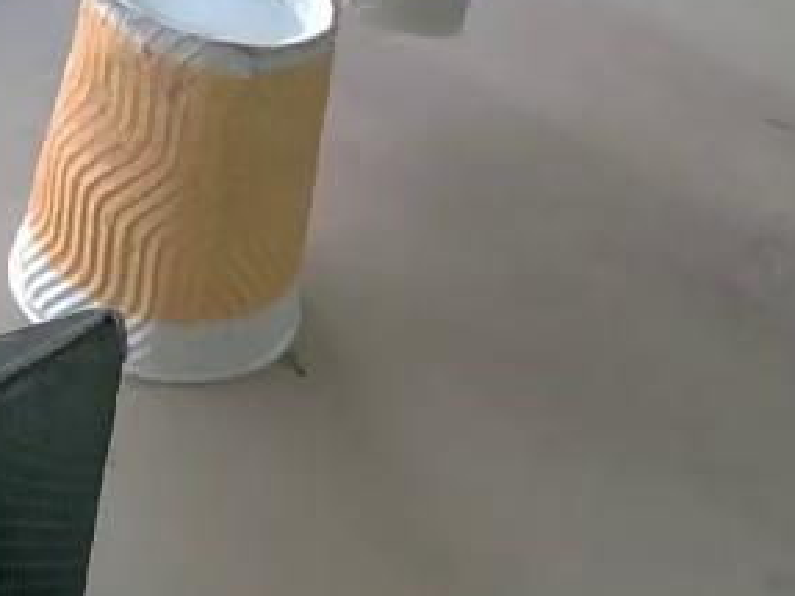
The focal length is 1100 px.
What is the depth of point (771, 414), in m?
0.302
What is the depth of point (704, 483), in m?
0.274
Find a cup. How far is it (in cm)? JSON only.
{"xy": [178, 151], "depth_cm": 21.9}
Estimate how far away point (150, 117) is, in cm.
21.7
